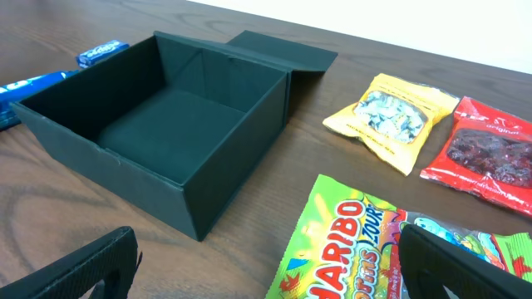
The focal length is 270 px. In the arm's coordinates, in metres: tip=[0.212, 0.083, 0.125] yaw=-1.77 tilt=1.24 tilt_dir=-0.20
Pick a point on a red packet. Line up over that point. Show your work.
Red packet: pixel (480, 165)
Where the gripper would land: below the image
Gap right in the image ≈ 0.221 m
Gap up in the image ≈ 0.142 m
Image right, in the arm's axes = (cos(yaw), sin(yaw)) = (cos(-1.77), sin(-1.77)) = (-0.198, -0.980)
Image up, in the arm's axes = (-sin(yaw), cos(yaw)) = (0.980, -0.198)
Move = gap right · image right + gap up · image up = 0.221 · (-0.198, -0.980) + 0.142 · (0.980, -0.198) = (0.095, -0.245) m
Target = tip + move = (0.212, 0.083) + (0.095, -0.245) = (0.307, -0.162) m
Length of the move = √(0.095² + (-0.245)²) = 0.263 m
Lined up to begin with (within 0.02 m)? 0.263 ≥ 0.02, so no
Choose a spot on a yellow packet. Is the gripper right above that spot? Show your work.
Yellow packet: pixel (396, 113)
Where the gripper would land: below the image
Gap right in the image ≈ 0.162 m
Gap up in the image ≈ 0.227 m
Image right, in the arm's axes = (cos(yaw), sin(yaw)) = (cos(-1.77), sin(-1.77)) = (-0.198, -0.980)
Image up, in the arm's axes = (-sin(yaw), cos(yaw)) = (0.980, -0.198)
Move = gap right · image right + gap up · image up = 0.162 · (-0.198, -0.980) + 0.227 · (0.980, -0.198) = (0.190, -0.204) m
Target = tip + move = (0.212, 0.083) + (0.190, -0.204) = (0.402, -0.121) m
Length of the move = √(0.190² + (-0.204)²) = 0.279 m
Lined up (within 0.02 m)? 0.279 ≥ 0.02, so no
